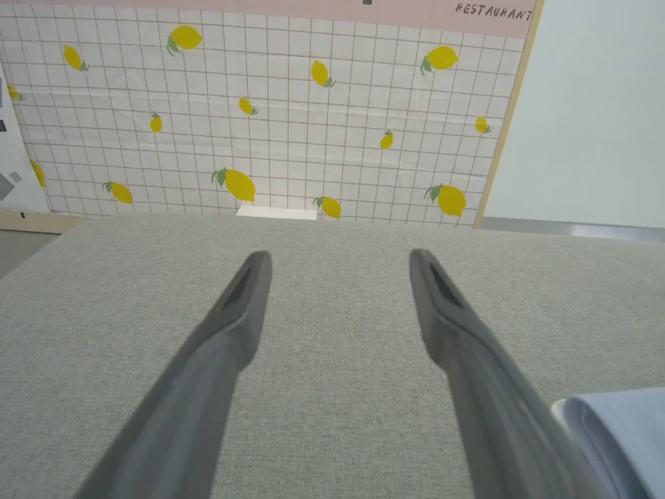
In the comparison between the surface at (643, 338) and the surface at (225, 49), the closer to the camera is the surface at (643, 338).
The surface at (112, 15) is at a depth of 29.2 inches.
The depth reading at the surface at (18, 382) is 9.2 inches.
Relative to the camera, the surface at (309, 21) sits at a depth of 29.8 inches.
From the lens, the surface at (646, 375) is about 10.5 inches away.
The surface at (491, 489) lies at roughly 2.3 inches from the camera.
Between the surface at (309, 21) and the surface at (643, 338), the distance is 32.0 inches.
